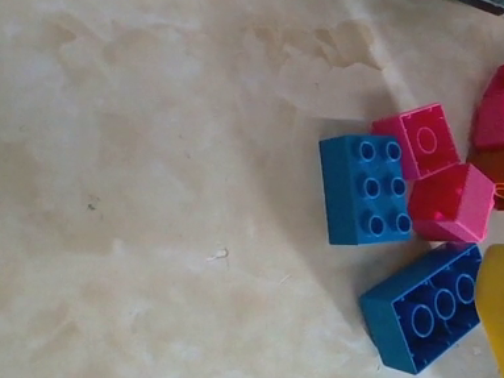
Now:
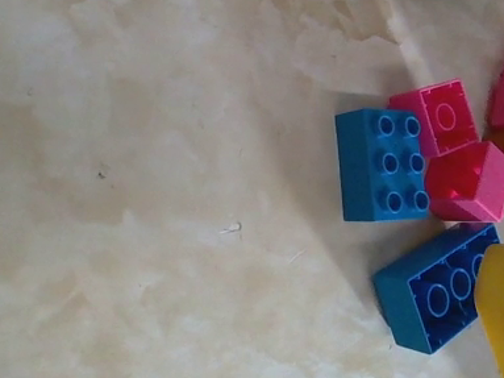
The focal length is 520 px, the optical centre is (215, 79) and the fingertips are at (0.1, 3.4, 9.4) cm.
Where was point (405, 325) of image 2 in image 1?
[391, 346]
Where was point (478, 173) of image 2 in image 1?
[460, 194]
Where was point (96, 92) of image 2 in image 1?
[86, 127]
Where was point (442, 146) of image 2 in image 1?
[424, 169]
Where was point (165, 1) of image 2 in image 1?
[151, 38]
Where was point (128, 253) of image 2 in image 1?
[118, 282]
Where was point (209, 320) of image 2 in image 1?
[199, 346]
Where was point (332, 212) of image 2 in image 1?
[317, 236]
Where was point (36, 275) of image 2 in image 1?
[29, 306]
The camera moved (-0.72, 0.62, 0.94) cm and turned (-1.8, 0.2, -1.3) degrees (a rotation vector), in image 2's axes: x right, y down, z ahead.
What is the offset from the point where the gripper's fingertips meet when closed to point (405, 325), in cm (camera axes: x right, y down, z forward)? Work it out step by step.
Same point in image 1: (391, 346)
Lens distortion: small
With the camera's turn undone = (391, 346) rotated by (1.8, -0.2, 1.3) degrees = (380, 329)
Shift in x = 380 - 405 = -25 px
Pixels from centre = 380 - 215 = 165 px
Depth = (focal length × move right - pixels from centre × move ahead) / shift = (520 × (-0.72) - 165 × 0.94) / (-25) = (-374.4 - 155.1) / (-25) = -529.5 / (-25) = 21.2 cm
Right of the camera ≈ 7.9 cm
Down from the camera ≈ 10.2 cm
Offset = (right, down, depth) - fingertips = (7.9, 10.2, 21.2) - (0.1, 3.4, 9.4) = (7.8, 6.8, 11.8) cm
Between the fingers? no
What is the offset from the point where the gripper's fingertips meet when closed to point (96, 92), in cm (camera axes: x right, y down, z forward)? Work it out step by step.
Same point in image 1: (86, 127)
Lens distortion: small
With the camera's turn undone = (86, 127) rotated by (1.8, -0.2, 1.3) degrees = (84, 108)
Shift in y = 108 - 92 = 16 px
Pixels from centre = 108 - 79 = 29 px
Depth = (focal length × move down - pixels from centre × move ahead) / shift = (520 × 0.62 - 29 × 0.94) / 16 = (322.4 - 27.26) / 16 = 295.14 / 16 = 18.4 cm
Right of the camera = (x - centre x) × depth / focal length = (96 - 215) × 18.4 / 520 = -4.2 cm
Down from the camera = (y - centre y) × depth / focal length = (92 - 79) × 18.4 / 520 = 0.5 cm
Offset = (right, down, depth) - fingertips = (-4.2, 0.5, 18.4) - (0.1, 3.4, 9.4) = (-4.3, -2.9, 9.0) cm
Between the fingers? no
